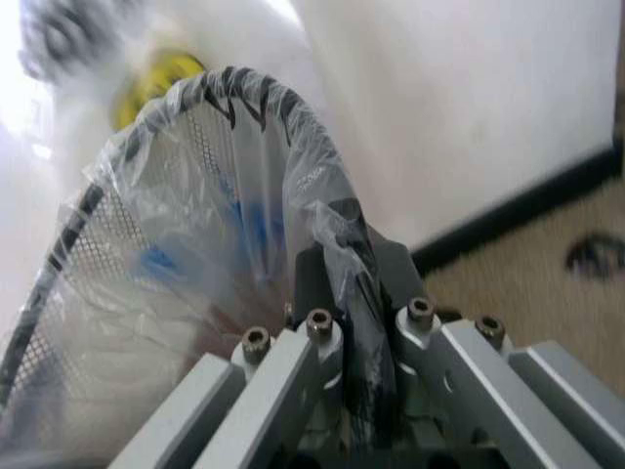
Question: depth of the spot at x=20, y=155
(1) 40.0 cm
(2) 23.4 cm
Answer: 1

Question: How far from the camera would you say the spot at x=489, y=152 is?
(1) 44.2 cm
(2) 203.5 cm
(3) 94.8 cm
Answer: 1

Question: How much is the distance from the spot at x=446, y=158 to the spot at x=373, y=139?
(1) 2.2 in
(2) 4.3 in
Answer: 2

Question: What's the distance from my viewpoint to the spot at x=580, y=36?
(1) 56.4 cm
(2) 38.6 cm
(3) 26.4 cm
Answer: 2

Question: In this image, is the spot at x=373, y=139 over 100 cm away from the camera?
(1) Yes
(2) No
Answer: 2

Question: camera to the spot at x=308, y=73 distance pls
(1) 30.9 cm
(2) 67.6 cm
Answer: 1

